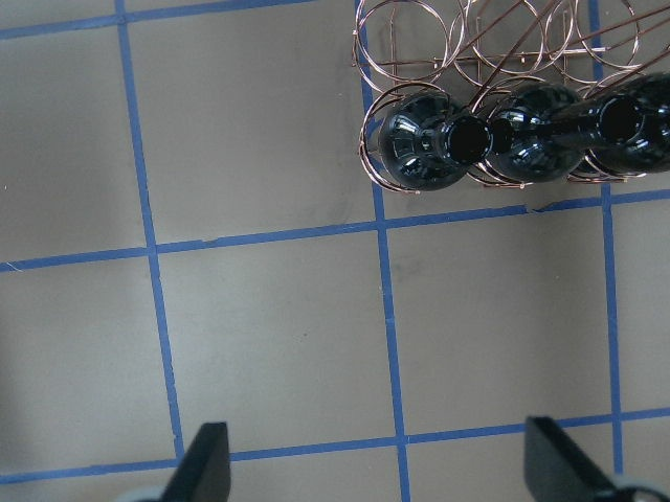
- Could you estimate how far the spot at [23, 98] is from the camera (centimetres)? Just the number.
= 50.3
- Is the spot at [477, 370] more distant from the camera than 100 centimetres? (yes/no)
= no
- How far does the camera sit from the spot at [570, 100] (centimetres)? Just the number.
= 33.9
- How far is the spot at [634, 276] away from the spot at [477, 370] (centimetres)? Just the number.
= 19.4
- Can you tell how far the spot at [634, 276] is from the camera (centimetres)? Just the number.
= 51.7
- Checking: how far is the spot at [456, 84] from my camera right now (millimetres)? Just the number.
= 500
